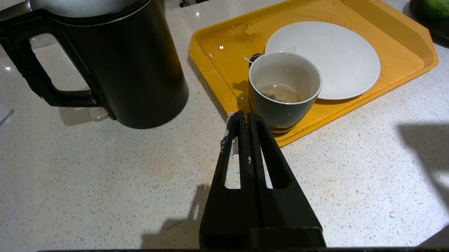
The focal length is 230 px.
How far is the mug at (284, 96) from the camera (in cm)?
31.9
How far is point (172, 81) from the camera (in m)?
0.332
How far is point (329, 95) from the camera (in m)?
0.376
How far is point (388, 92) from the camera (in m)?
0.395
